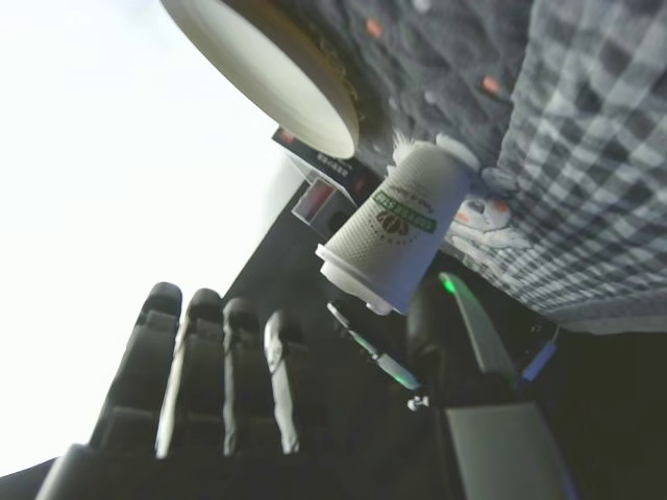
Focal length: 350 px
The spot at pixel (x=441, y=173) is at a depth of 9.6 in.
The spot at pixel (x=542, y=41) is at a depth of 5.0 in.
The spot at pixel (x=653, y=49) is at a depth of 4.0 in.
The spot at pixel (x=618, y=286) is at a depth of 9.0 in.
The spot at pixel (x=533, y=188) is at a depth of 8.2 in.
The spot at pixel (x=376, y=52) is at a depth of 8.0 in.
